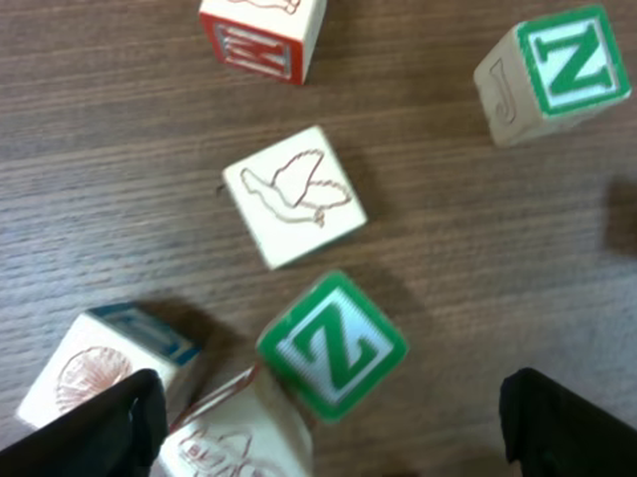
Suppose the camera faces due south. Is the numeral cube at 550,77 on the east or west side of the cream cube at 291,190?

west

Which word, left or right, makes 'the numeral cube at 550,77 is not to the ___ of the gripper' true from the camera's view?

left

